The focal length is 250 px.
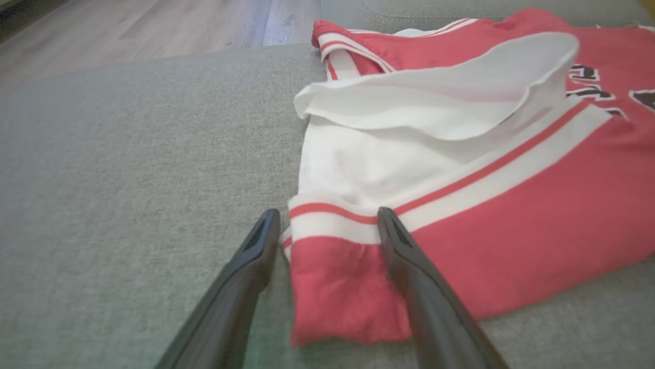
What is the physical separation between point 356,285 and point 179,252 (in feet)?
0.232

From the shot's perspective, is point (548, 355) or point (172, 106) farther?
point (172, 106)

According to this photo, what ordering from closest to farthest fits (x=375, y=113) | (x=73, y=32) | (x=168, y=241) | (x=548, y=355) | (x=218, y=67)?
(x=548, y=355) < (x=168, y=241) < (x=375, y=113) < (x=218, y=67) < (x=73, y=32)

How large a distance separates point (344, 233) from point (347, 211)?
0.011 m

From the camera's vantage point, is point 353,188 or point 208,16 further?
point 208,16

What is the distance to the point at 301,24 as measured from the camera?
117.6 cm

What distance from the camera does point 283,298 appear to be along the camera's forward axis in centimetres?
8.7

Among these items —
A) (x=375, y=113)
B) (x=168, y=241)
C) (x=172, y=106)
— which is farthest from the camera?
(x=172, y=106)

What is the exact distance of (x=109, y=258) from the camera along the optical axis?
9.9 centimetres

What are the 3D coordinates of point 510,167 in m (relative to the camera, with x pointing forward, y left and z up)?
(0.105, -0.078, 0.012)

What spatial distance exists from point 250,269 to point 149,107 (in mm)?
156

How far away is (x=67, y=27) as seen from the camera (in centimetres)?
129.1

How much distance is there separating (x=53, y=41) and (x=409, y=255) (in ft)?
6.518

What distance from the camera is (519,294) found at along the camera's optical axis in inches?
3.21

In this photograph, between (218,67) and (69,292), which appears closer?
(69,292)

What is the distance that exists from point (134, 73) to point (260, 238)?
0.226m

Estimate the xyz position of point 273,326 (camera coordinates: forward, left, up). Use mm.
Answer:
(82, 18, -43)

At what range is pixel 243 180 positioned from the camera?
119 millimetres

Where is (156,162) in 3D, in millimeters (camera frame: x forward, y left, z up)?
(130, 90, 17)

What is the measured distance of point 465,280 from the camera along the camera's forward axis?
85 mm

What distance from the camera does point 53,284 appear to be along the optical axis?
0.306 ft

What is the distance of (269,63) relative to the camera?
0.201 m

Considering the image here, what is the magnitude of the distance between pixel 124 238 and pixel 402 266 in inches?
4.44
